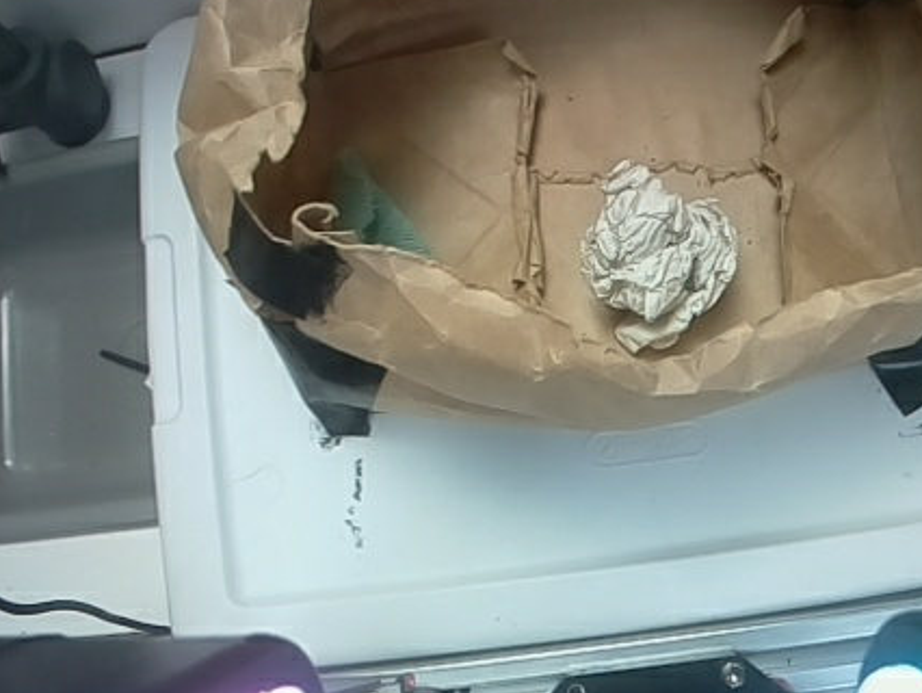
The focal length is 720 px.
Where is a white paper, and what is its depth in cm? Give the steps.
Position in the image: (663, 256)
Edges: (616, 336), (683, 200)
Span in pixels = sqrt((683 - 616)**2 + (336 - 200)**2) = 152 px
Real span ~ 5.8 cm
Depth = focal length * real span / span in pixels = 720 * 5.8 / 152 = 27.5 cm
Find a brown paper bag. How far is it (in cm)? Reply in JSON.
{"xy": [239, 92], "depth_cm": 19.9}
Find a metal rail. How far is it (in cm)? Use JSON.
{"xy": [819, 646], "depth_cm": 28.8}
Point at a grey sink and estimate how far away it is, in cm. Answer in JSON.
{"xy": [18, 356], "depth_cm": 39.2}
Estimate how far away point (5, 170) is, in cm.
33.4
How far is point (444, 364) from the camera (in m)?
0.184
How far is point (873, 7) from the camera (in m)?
0.292
